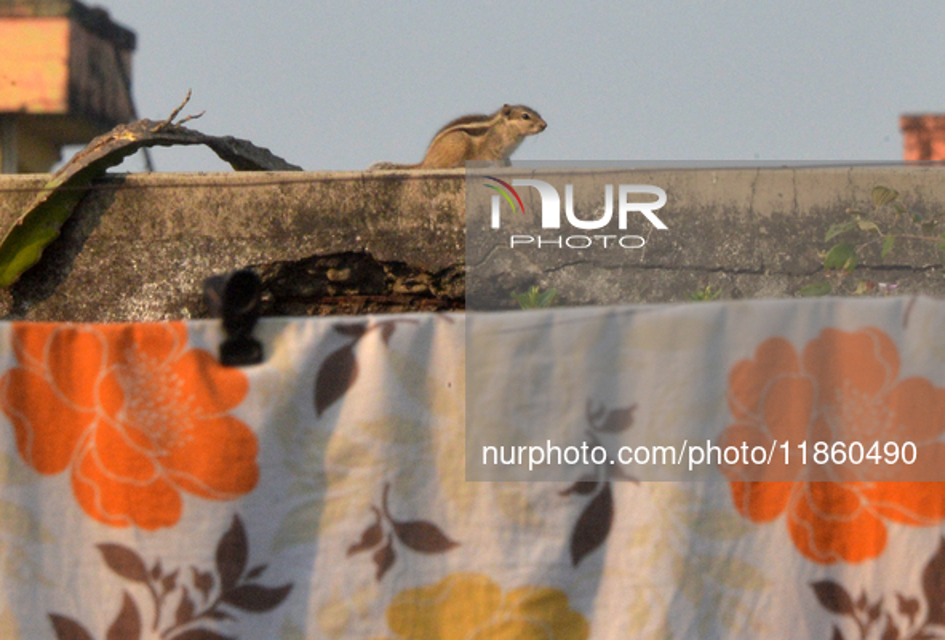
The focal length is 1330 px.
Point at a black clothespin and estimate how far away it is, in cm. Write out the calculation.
Location: (235, 314)
Edge pixels: (231, 272), (243, 365)
Apparent span = √((243 - 231)² + (365 - 272)²) = 94 px
Real span ≈ 7.0 cm
Distance from the camera = focal length × real span / apparent span = 1330 × 7.0 / 94 = 99.0 cm
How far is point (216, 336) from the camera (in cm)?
100.5
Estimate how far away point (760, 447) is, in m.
1.012
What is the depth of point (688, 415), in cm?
100.7
